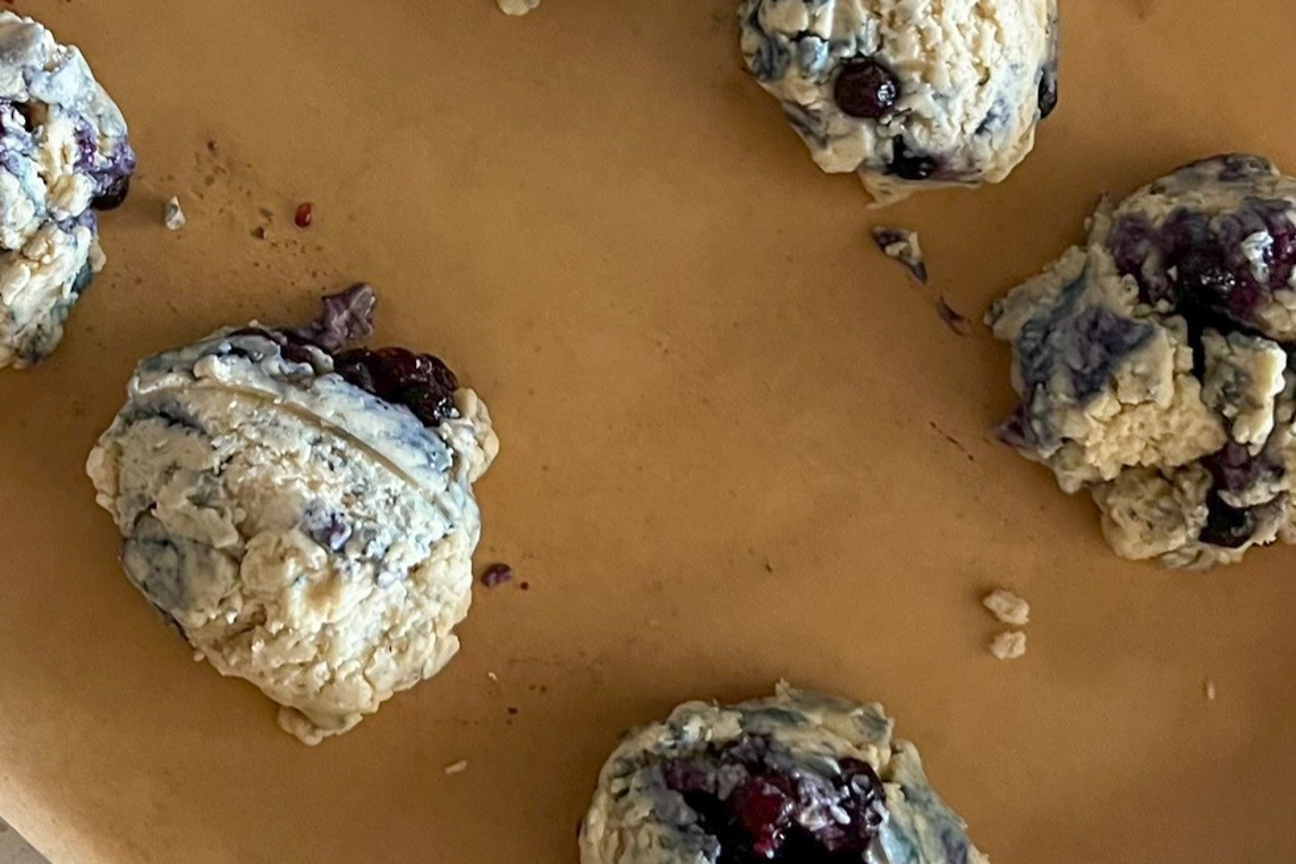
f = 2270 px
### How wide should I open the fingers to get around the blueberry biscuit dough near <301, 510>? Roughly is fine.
approximately 0.07 m

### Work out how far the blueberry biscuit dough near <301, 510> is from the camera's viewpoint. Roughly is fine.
approximately 0.39 m

